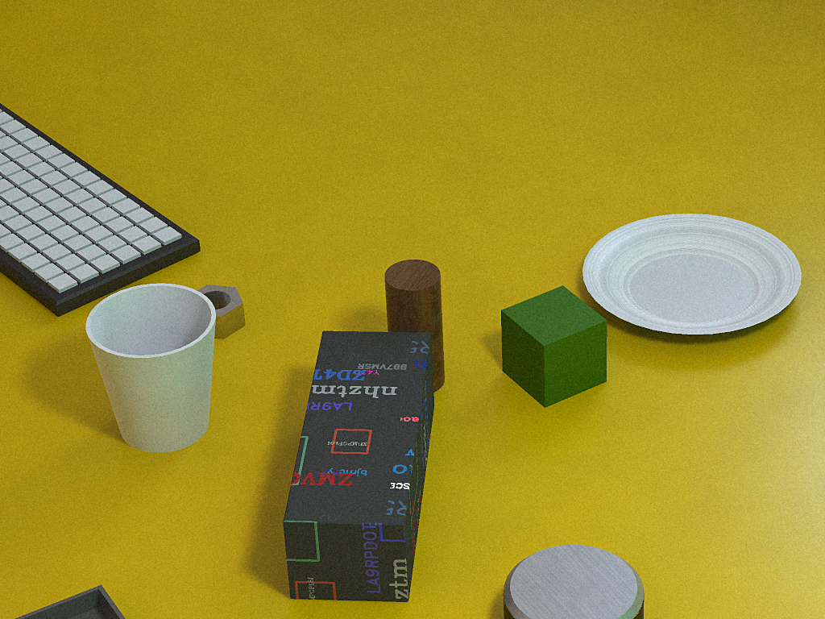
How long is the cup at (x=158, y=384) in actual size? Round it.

0.1 metres.

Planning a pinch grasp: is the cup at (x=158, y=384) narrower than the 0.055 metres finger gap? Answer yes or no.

No.

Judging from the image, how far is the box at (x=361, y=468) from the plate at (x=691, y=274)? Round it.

0.4 metres.

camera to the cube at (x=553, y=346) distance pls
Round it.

1.6 metres.

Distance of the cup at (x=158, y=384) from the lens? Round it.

1.5 metres.

